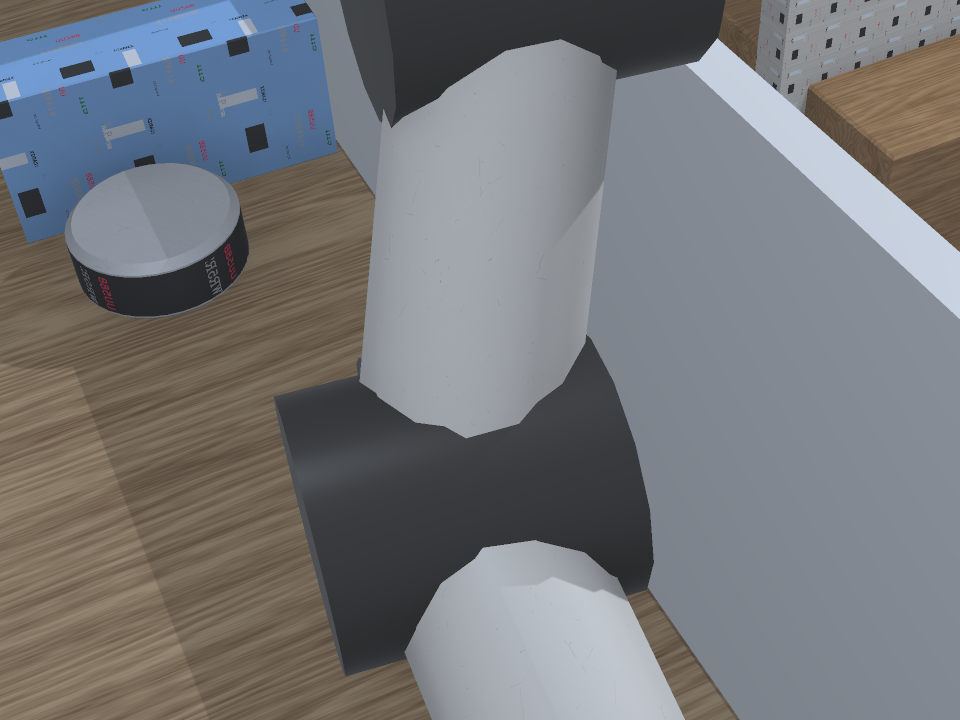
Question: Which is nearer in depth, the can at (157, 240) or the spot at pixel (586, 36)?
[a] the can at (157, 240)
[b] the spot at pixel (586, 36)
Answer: [b] the spot at pixel (586, 36)

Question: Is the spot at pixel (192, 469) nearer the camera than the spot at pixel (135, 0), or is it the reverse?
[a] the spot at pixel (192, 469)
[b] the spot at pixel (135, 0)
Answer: [a] the spot at pixel (192, 469)

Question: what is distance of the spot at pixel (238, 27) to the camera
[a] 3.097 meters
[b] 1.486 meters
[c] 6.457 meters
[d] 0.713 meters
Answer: [d] 0.713 meters

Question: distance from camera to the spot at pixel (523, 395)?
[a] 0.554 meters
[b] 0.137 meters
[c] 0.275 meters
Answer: [c] 0.275 meters

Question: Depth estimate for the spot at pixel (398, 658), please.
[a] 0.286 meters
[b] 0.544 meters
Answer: [a] 0.286 meters

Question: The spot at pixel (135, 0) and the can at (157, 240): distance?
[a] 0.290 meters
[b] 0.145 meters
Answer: [a] 0.290 meters

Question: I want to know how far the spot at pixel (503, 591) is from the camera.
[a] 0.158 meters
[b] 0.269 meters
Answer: [b] 0.269 meters

